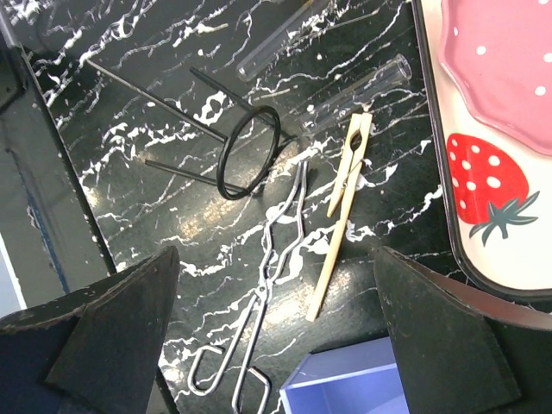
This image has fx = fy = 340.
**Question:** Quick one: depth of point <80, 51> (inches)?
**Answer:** 15.6

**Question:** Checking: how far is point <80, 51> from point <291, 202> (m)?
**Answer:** 0.322

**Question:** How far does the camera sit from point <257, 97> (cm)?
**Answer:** 32.3

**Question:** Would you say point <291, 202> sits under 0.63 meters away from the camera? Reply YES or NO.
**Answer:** YES

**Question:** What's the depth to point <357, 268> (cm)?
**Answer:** 28.2

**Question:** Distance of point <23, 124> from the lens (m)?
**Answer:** 0.412

